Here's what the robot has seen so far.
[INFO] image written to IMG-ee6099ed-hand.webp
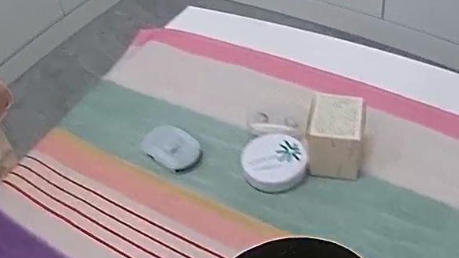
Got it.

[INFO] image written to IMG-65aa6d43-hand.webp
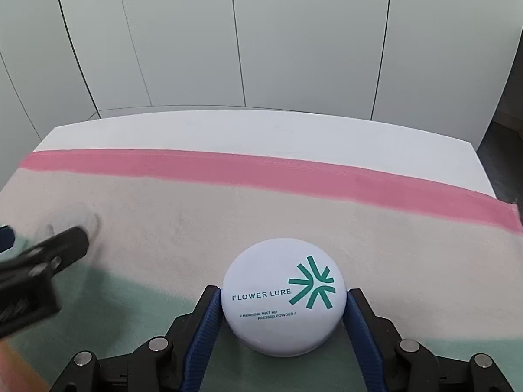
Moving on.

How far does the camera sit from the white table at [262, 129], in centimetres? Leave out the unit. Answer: 18.5
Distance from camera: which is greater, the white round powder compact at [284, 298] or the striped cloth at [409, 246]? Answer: striped cloth
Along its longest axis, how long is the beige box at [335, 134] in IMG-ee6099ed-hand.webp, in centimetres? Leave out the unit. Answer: 7.0
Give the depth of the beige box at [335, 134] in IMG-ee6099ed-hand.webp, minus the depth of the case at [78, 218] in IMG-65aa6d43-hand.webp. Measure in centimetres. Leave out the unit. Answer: 23.7
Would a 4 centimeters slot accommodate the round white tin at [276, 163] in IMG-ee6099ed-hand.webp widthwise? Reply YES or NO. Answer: NO
